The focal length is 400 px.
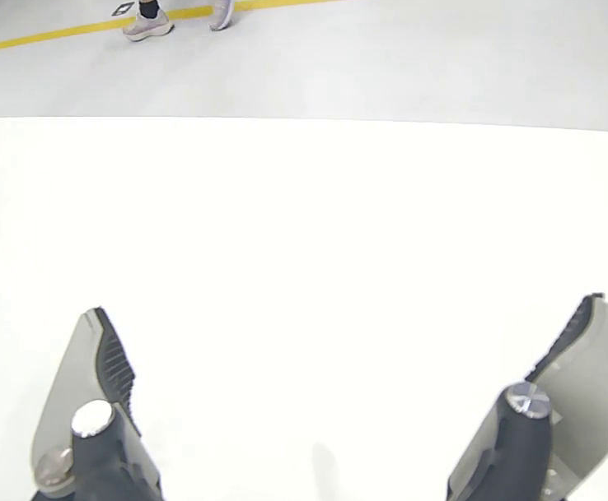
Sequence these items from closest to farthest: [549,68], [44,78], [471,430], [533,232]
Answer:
[471,430] < [533,232] < [549,68] < [44,78]

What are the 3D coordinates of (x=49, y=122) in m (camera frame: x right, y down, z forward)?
(-0.374, -0.187, 0.593)

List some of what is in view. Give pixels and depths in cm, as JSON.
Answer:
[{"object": "table", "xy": [325, 235], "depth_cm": 35.0}]

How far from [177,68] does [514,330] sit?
1876mm

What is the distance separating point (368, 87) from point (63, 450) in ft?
4.774

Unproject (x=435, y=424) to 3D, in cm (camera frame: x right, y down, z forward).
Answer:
(8.5, 11.5, 24.6)

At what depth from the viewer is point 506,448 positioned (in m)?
0.066

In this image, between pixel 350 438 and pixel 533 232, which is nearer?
pixel 350 438

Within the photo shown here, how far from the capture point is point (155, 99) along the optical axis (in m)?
1.693

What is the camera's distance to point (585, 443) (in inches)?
2.72

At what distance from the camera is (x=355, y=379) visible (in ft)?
0.912

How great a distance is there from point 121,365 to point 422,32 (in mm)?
1658

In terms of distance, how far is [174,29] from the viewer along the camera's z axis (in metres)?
1.990

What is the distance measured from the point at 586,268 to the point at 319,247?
0.209 m

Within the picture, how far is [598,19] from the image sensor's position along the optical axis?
1241mm

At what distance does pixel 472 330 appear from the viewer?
270mm

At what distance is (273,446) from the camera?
0.272 m
